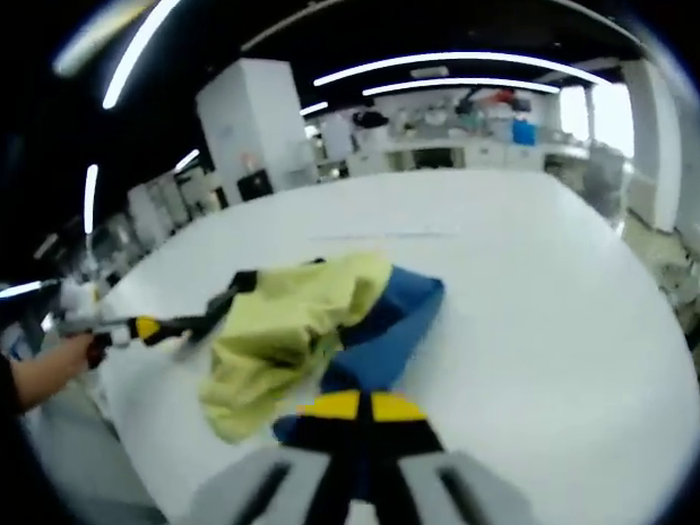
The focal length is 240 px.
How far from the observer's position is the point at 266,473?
0.144 feet

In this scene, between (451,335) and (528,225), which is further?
(528,225)

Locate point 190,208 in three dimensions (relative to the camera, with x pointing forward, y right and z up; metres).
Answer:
(5.140, -4.206, 1.500)

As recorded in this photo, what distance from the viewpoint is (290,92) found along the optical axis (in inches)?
107.48

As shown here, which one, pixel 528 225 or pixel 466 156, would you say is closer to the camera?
pixel 528 225

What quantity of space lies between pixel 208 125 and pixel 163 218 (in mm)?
3369

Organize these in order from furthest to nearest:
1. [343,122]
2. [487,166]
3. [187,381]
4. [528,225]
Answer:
[343,122] > [487,166] > [528,225] > [187,381]

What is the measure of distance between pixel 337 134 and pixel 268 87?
52.87 inches

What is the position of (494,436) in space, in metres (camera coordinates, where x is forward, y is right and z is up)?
(0.125, 0.115, -0.137)

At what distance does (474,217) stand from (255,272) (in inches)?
17.90

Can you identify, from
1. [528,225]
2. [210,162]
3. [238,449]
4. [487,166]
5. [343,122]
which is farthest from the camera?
[210,162]

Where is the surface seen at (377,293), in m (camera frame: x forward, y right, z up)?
(0.269, 0.031, -0.036)

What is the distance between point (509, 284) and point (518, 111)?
5.559 m

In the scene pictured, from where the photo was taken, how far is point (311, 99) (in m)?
4.979

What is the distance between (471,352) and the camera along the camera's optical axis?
204 millimetres

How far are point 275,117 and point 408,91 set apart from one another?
474.6 cm

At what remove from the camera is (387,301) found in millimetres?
266

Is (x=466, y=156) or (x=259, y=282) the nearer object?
(x=259, y=282)

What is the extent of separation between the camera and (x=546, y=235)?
33.5 cm

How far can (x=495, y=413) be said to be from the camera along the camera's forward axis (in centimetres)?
14.2

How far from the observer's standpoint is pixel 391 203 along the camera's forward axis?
0.645 meters

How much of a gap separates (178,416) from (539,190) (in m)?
0.971

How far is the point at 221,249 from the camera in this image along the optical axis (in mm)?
709
